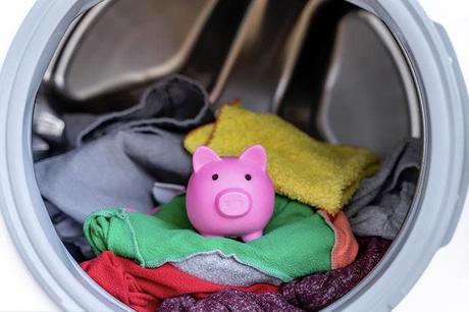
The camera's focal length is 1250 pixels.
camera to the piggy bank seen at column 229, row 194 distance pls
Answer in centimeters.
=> 114.9
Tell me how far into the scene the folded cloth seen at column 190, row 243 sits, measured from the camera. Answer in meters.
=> 1.147
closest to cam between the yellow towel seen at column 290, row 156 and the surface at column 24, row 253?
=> surface at column 24, row 253
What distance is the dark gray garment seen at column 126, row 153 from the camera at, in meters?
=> 1.321
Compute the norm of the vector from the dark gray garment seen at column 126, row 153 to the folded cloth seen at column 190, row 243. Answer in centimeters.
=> 20.6
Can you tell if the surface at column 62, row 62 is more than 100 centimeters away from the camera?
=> yes
